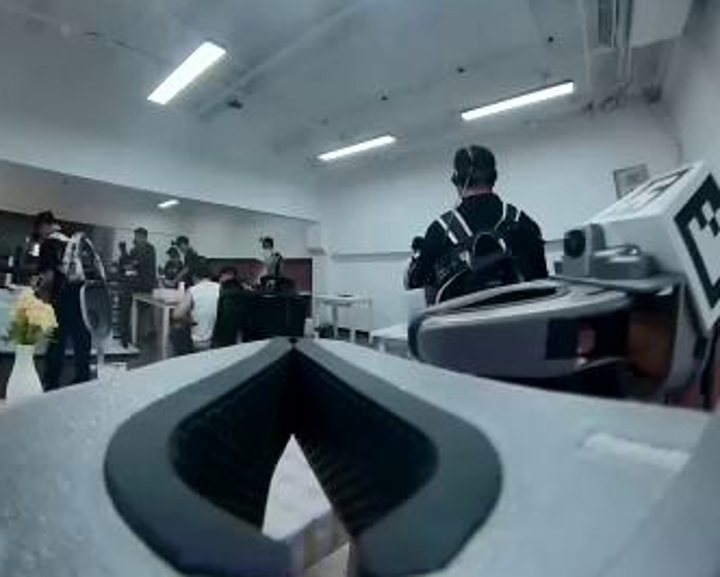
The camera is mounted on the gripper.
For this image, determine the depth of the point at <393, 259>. 515.1 cm or so.
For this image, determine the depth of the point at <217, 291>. 260.7 cm or so.
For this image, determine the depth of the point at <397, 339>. 216.6 cm or so.
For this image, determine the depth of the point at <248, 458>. 9.3 cm or so.
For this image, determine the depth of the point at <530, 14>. 214.1 cm or so.
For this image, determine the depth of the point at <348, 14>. 212.3 cm or so.
